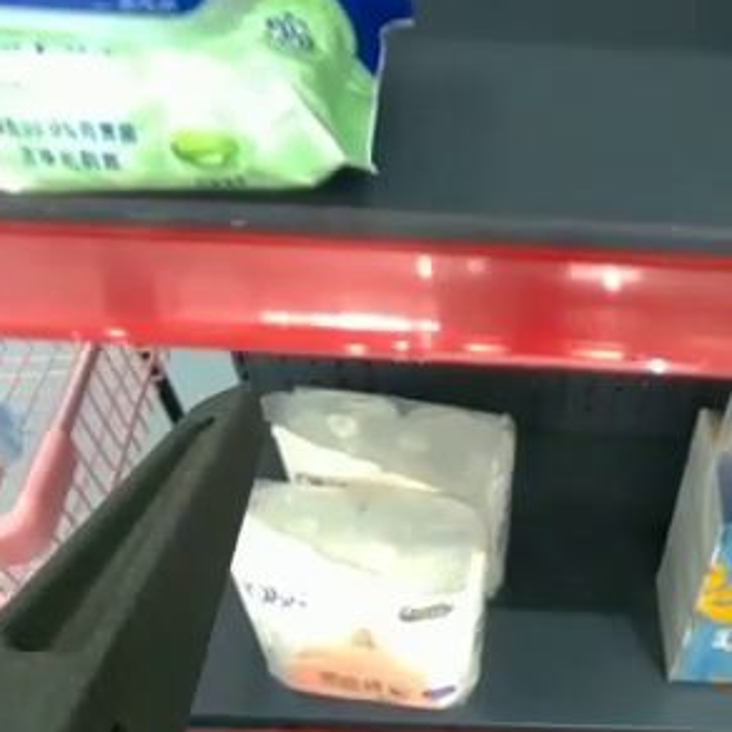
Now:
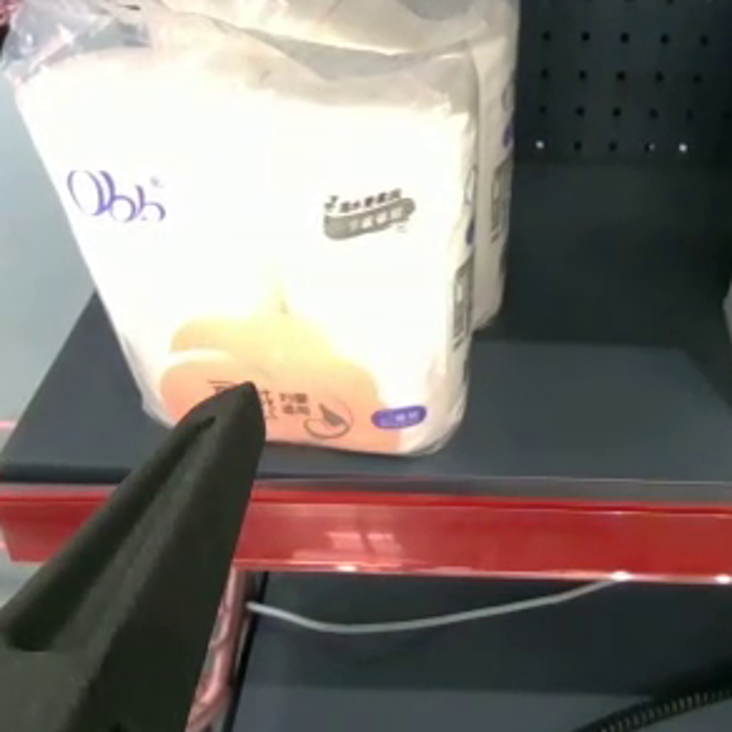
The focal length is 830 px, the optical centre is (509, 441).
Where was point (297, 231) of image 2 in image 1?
[383, 617]
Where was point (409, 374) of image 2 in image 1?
[446, 674]
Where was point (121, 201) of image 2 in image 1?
[279, 599]
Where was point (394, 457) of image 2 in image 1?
[435, 710]
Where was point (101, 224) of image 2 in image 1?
[265, 606]
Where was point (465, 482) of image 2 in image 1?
[479, 725]
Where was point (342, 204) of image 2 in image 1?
[411, 609]
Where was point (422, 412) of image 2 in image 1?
[453, 689]
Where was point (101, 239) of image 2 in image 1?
[264, 612]
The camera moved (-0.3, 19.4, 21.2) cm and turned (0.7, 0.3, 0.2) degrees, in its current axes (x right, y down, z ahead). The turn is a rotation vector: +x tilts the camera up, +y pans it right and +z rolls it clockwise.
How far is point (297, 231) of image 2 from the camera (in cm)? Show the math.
In image 1: (383, 617)
Lens distortion: small
Without the rotation = (383, 617) rotated by (-0.7, -0.3, -0.2) degrees = (379, 628)
Disparity in y = 628 - 231 = 397 px
Pixels from centre = 628 - 441 = 187 px
Depth = (focal length * move down - pixels from centre * move ahead) / disparity = (830 * 19.4 - 187 * 21.2) / 397 = (16102 - 3964.4) / 397 = 12137.6 / 397 = 30.6 cm
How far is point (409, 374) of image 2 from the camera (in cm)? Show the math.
In image 1: (446, 674)
Lens distortion: small
Without the rotation = (446, 674) rotated by (-0.7, -0.3, -0.2) degrees = (442, 685)
Disparity in y = 685 - 374 = 311 px
Pixels from centre = 685 - 441 = 244 px
Depth = (focal length * move down - pixels from centre * move ahead) / disparity = (830 * 19.4 - 244 * 21.2) / 311 = (16102 - 5172.8) / 311 = 10929.2 / 311 = 35.1 cm
